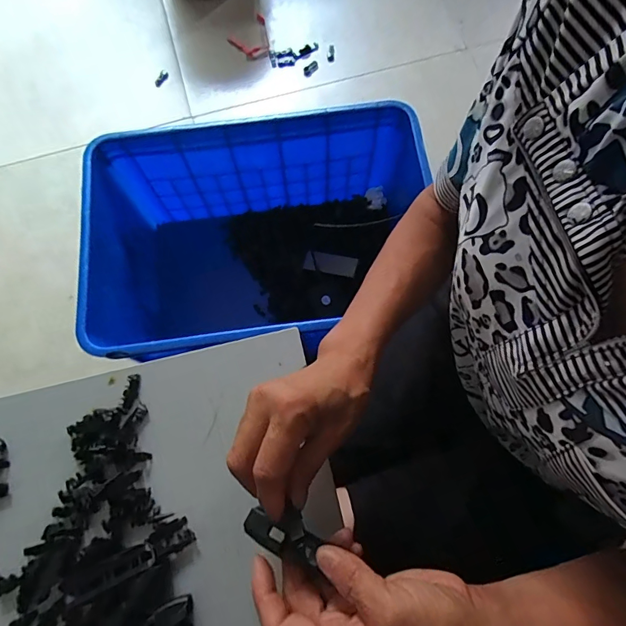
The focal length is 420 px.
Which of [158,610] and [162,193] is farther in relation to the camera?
[162,193]

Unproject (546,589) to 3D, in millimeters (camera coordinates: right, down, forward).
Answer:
(152, 179, 272)

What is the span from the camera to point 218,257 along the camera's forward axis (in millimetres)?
962

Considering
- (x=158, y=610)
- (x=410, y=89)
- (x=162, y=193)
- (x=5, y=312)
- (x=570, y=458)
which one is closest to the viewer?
(x=570, y=458)

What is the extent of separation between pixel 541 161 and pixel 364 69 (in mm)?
1152

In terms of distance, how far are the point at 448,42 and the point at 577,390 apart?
4.231 feet

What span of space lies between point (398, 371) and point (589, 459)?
0.25 metres

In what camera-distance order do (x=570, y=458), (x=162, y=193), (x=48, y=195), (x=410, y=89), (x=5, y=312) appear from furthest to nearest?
1. (x=410, y=89)
2. (x=48, y=195)
3. (x=5, y=312)
4. (x=162, y=193)
5. (x=570, y=458)

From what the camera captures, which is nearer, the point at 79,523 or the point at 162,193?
the point at 79,523

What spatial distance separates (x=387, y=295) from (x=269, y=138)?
0.56 meters

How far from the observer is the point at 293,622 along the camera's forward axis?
0.24 m

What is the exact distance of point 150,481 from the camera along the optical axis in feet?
1.16

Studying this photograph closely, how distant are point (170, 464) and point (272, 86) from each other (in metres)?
1.12

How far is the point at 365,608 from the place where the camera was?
23.2cm

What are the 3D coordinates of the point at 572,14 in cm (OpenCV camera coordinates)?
(13.0, -15.0, 21.0)

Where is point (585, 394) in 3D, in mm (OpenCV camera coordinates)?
(147, 44, 226)

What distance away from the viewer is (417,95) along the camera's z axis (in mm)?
1256

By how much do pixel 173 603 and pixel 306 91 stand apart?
1218 mm

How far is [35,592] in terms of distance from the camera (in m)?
0.33

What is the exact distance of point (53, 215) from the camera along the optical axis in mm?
1106

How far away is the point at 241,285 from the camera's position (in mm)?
977

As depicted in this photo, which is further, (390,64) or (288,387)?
(390,64)

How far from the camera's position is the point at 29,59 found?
1.18 meters
